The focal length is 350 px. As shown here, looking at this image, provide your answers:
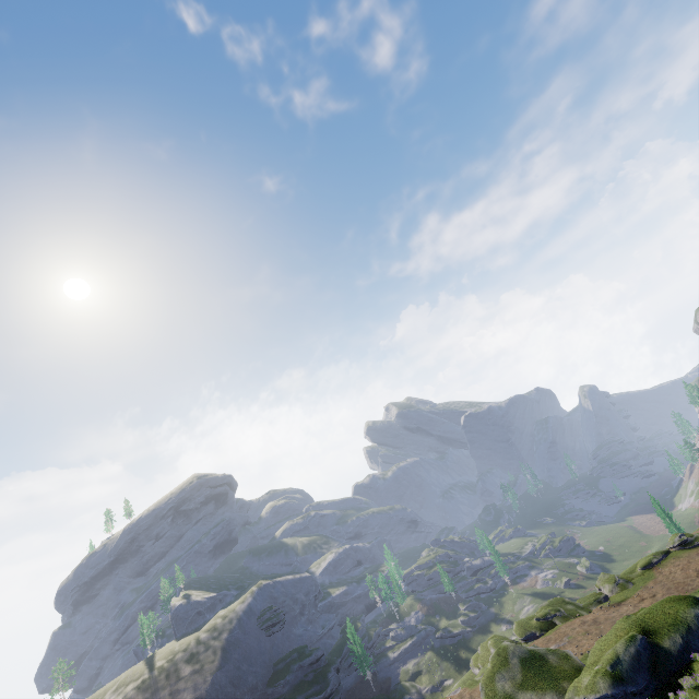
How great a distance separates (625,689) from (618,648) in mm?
2371

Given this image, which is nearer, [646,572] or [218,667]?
[646,572]

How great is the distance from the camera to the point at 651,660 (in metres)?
25.7

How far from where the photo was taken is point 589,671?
2734 centimetres

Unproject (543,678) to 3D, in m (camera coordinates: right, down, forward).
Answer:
(16.46, 27.96, 29.67)

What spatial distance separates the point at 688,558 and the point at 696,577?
512 cm

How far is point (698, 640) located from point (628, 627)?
161 inches

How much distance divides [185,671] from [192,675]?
2386 millimetres

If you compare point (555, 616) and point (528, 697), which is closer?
point (528, 697)

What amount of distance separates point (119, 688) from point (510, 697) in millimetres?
92937

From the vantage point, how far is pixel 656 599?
46.6 meters

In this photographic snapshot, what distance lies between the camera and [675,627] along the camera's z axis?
2612 centimetres

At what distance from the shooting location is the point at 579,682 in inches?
1078

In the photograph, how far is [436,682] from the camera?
262ft

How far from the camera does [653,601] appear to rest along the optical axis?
4638cm

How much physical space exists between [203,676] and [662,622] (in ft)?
299

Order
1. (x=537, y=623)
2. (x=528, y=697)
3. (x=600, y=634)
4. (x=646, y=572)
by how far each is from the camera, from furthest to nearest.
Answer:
1. (x=646, y=572)
2. (x=537, y=623)
3. (x=600, y=634)
4. (x=528, y=697)

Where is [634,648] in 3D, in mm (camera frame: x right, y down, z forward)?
(21280, 22342, 26141)

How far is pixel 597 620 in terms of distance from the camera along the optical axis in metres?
45.0

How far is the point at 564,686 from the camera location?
2870 cm

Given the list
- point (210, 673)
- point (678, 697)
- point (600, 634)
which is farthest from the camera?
point (210, 673)

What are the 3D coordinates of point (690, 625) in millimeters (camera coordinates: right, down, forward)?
(25131, 20306, 25734)

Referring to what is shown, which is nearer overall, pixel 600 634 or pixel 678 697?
pixel 678 697
